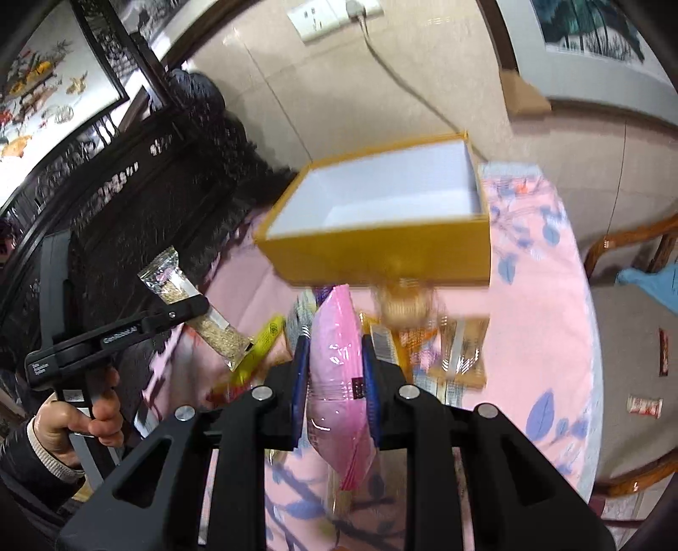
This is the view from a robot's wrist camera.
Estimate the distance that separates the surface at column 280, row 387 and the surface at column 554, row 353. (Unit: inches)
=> 11.5 inches
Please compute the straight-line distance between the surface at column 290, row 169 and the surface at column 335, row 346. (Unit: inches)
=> 22.4 inches
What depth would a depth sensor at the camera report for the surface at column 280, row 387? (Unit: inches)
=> 3.2 inches
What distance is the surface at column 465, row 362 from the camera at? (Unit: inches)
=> 9.1 inches
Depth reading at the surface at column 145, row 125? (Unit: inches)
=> 15.7 inches
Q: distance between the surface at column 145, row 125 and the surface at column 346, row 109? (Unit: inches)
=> 18.3 inches
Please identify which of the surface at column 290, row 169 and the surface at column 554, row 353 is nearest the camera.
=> the surface at column 554, row 353
